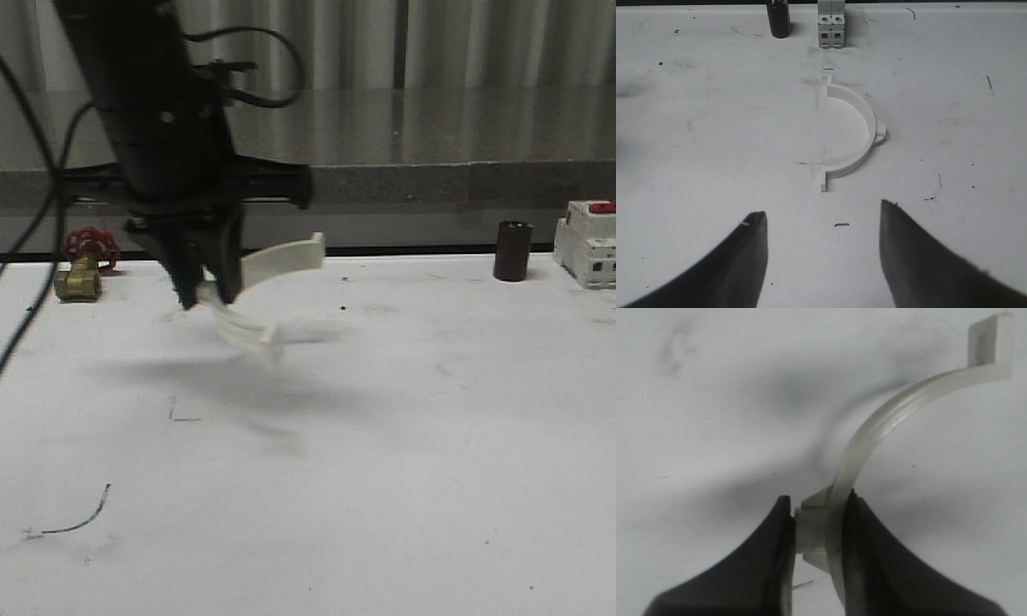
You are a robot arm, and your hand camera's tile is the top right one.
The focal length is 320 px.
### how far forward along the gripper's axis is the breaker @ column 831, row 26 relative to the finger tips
~13.8 inches

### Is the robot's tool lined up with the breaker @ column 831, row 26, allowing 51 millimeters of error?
no

